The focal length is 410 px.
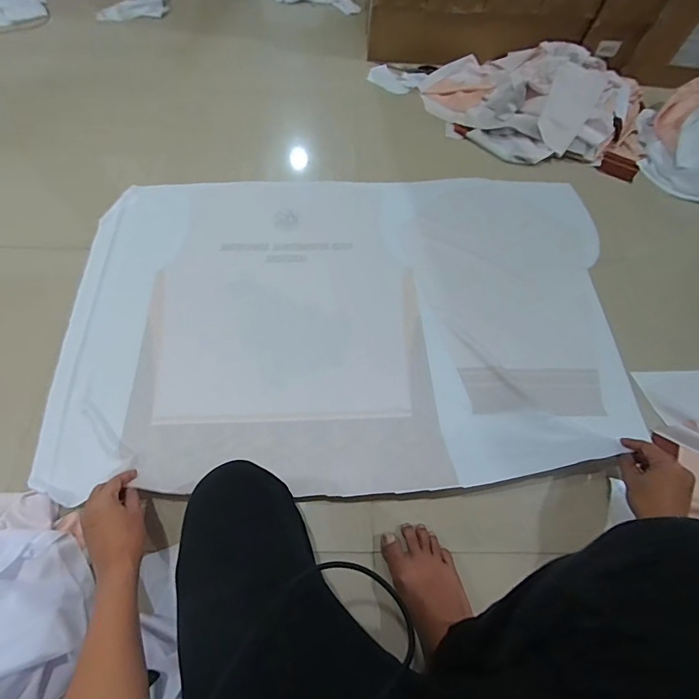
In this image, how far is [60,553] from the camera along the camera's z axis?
58.7 cm

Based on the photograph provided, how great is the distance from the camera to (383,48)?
3.853 feet

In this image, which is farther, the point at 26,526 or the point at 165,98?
the point at 165,98

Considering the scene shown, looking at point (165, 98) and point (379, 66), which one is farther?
point (165, 98)

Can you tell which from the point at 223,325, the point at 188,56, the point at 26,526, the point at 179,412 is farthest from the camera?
the point at 188,56

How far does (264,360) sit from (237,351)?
0.186ft

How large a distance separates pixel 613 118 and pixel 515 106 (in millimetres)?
235

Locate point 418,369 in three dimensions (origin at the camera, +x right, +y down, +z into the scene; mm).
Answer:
(132, 38, 806)

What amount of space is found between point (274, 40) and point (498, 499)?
165.6 centimetres

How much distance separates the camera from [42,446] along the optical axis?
689 mm

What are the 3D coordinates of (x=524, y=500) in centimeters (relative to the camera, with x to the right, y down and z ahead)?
(29.2, 25.5, 70.1)

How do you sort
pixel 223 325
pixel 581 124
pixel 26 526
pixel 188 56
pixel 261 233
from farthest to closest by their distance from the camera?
pixel 188 56, pixel 581 124, pixel 261 233, pixel 223 325, pixel 26 526

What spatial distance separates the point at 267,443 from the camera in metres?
0.680

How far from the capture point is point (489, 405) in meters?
0.769

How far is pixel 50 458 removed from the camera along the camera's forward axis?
0.683m

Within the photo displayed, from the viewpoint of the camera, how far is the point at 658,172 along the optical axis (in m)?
1.094

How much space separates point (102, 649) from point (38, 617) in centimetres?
21.2

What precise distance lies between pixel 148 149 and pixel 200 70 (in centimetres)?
40.4

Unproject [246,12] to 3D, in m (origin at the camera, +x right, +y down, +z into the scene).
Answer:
(-0.362, -1.174, 1.409)

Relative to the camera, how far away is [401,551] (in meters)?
0.631

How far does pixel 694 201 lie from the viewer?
1087mm

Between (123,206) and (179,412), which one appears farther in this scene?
(123,206)

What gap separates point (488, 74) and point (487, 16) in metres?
0.141
